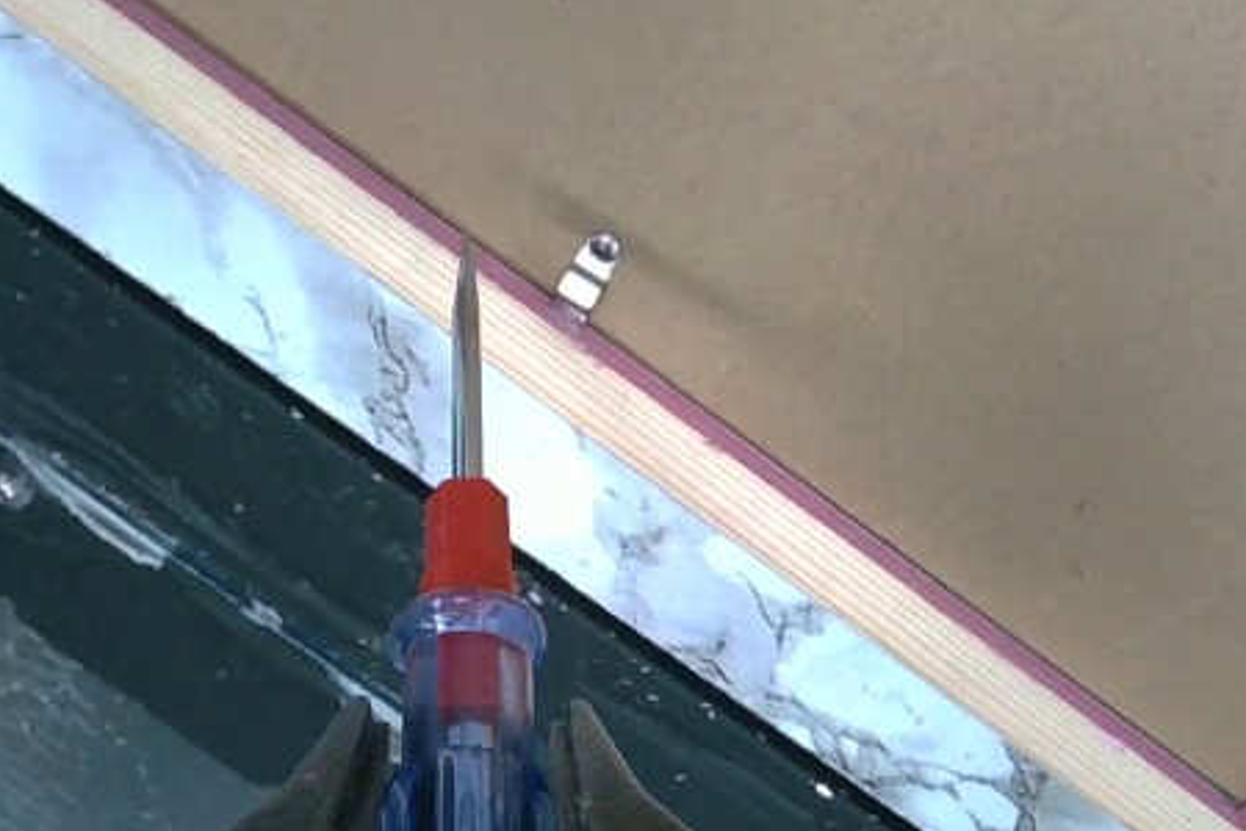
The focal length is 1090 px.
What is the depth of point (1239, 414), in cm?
19.0
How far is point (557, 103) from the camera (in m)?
0.20
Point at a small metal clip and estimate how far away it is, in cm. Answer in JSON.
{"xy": [585, 281], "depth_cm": 21.5}
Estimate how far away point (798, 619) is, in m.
0.25
